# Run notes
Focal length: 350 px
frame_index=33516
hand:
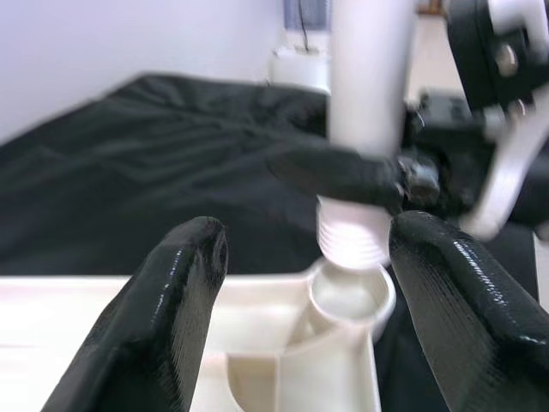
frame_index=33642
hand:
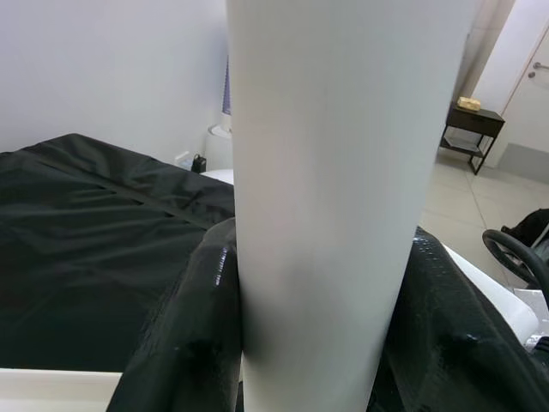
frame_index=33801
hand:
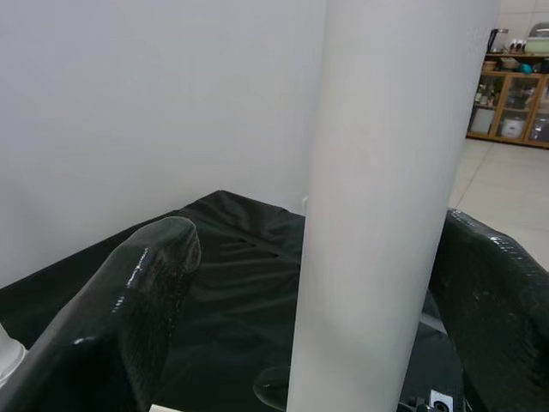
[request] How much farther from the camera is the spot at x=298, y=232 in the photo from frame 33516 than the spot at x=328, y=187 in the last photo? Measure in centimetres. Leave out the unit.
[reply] 24
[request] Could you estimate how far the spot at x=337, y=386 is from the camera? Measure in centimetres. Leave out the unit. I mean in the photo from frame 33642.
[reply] 7
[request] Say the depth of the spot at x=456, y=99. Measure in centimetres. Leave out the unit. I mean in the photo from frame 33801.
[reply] 7
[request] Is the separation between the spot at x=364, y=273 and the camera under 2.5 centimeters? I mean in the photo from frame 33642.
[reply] No.
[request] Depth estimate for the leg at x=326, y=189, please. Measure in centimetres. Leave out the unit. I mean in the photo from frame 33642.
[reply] 5
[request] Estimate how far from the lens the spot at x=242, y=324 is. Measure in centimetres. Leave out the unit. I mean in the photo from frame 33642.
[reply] 7
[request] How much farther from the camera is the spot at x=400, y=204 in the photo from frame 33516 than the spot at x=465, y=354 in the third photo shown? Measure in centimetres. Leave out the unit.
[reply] 9
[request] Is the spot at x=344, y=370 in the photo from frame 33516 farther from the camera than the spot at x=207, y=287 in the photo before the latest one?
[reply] Yes.
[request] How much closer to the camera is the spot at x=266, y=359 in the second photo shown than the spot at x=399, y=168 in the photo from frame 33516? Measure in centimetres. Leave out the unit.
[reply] 9
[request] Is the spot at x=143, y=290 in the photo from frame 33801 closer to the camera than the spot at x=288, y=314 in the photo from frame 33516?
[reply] Yes.
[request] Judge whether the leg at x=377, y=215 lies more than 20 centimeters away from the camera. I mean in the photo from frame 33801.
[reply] No.
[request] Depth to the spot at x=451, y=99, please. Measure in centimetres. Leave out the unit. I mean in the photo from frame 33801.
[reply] 7
